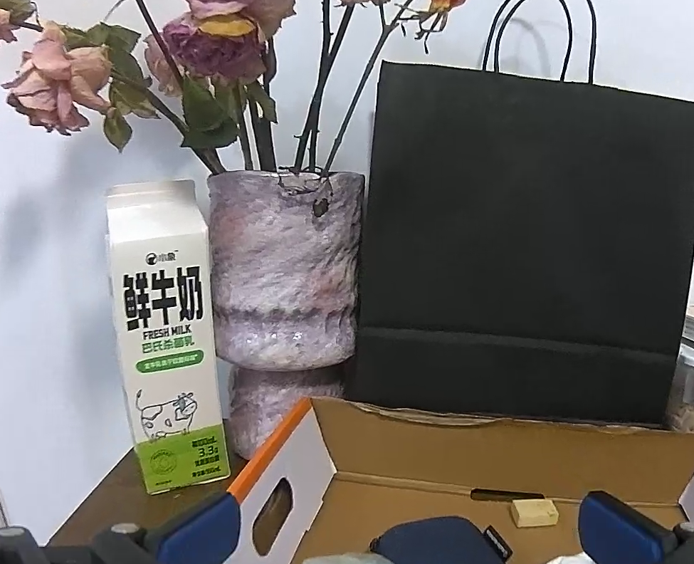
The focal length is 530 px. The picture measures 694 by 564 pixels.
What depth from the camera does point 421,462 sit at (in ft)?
1.27

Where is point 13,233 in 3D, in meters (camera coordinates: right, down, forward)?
(-0.400, -0.072, 0.546)

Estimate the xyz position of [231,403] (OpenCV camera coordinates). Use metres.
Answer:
(-0.100, 0.101, 0.440)

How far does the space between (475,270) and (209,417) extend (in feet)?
0.75

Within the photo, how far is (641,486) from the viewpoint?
34.6cm

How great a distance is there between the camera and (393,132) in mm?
372

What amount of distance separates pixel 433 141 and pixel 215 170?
16.2cm

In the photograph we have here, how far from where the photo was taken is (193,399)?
1.249 ft

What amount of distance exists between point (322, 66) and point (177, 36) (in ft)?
0.32

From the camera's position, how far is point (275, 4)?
28.4 centimetres

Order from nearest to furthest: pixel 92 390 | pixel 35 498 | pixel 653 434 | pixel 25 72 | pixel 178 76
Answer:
1. pixel 25 72
2. pixel 653 434
3. pixel 178 76
4. pixel 92 390
5. pixel 35 498

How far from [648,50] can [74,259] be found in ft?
2.07

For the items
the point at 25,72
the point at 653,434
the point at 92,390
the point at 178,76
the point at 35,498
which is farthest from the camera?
the point at 35,498

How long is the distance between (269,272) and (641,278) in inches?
10.73

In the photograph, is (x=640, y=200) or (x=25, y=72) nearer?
(x=25, y=72)

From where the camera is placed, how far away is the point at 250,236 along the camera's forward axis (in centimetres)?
37.5

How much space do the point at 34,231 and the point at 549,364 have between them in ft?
1.82

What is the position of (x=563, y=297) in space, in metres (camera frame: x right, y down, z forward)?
(0.158, 0.008, 0.368)

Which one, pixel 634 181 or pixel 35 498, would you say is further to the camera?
pixel 35 498

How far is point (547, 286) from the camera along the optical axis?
0.37 m

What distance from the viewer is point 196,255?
0.37 meters

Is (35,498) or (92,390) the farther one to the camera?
(35,498)

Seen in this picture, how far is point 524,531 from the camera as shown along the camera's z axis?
331mm
